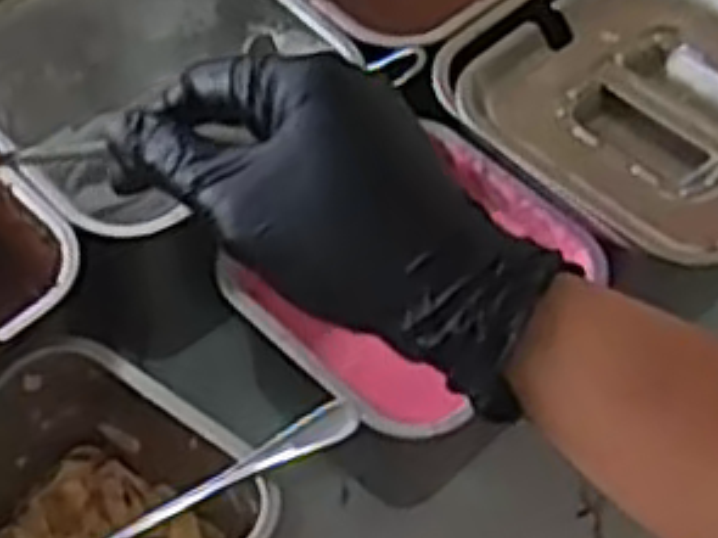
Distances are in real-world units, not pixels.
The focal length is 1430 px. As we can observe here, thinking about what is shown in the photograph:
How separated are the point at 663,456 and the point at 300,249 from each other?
0.358 ft

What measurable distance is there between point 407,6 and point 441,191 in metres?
0.247

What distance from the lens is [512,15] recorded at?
58.6 cm

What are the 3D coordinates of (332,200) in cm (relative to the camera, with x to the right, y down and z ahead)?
(-0.7, -1.8, 37.4)

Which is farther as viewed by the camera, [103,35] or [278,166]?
[103,35]

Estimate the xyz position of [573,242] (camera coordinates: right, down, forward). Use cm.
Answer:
(8.2, -1.0, 54.8)

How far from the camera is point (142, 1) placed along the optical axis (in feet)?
2.051

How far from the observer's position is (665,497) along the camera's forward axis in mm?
378

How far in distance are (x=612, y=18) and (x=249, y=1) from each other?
0.500ft

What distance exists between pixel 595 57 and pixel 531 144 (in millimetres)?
58

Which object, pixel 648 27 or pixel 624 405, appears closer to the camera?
pixel 624 405

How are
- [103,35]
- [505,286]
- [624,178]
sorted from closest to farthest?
[505,286] < [624,178] < [103,35]

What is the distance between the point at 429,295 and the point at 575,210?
0.185 metres

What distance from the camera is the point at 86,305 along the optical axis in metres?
0.588

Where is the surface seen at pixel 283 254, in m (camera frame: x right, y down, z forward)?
(-0.020, -0.004, 0.379)

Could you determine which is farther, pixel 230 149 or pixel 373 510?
pixel 373 510

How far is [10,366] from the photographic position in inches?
19.47

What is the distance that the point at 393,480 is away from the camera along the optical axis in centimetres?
57.9

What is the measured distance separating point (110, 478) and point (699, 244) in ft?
0.782

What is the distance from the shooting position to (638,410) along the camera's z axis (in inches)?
14.74

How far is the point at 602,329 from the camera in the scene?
0.375 m

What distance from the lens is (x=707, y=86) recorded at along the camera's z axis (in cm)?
57.9

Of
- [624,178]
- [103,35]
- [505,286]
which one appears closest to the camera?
[505,286]
